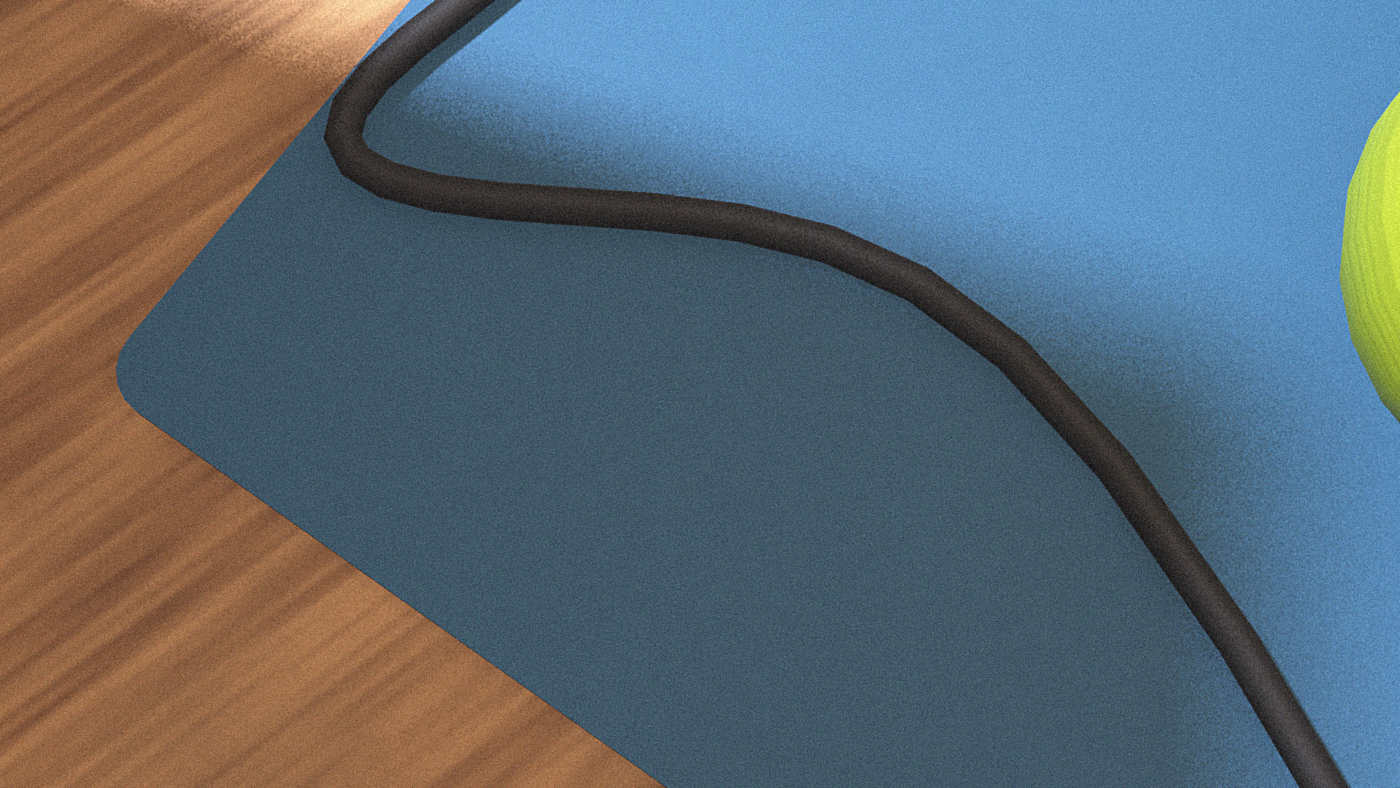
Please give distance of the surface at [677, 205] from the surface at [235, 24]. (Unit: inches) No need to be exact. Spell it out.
three inches
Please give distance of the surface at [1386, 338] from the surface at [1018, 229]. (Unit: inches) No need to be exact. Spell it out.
three inches
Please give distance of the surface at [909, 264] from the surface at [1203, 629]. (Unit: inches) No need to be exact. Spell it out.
three inches
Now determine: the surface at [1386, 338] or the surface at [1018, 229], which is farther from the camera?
the surface at [1018, 229]
